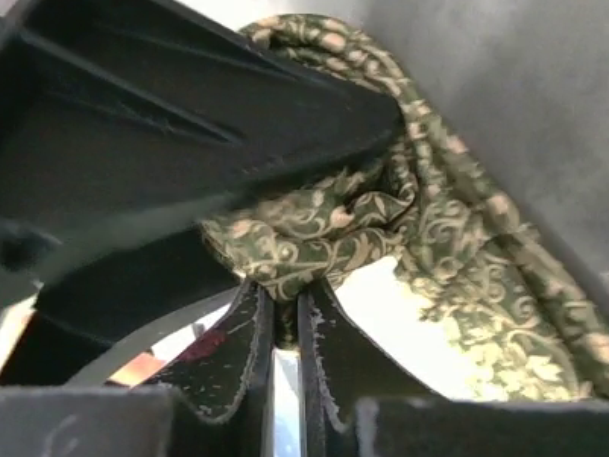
Quick one: depth of the spot at pixel (498, 38)? I need it in millimetres. A rough figure will do. Leave out the unit. 100
The spot at pixel (394, 199) from the spot at pixel (49, 233), distance? I need it in millimetres. A rough figure will do. Leave out the unit. 69
Is it the case that the spot at pixel (49, 233) is closer to the camera than the spot at pixel (394, 199)? Yep
what depth is the spot at pixel (570, 310) at
I need it in millimetres. A rough figure will do. Leave out the unit. 108
